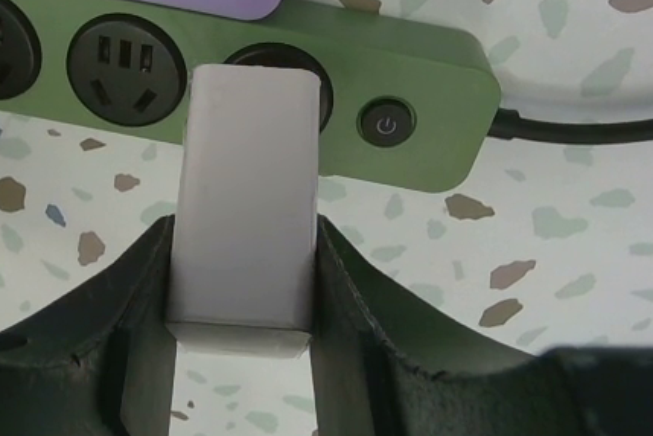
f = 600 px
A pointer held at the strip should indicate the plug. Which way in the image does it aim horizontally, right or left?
left
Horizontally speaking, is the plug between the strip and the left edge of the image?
yes
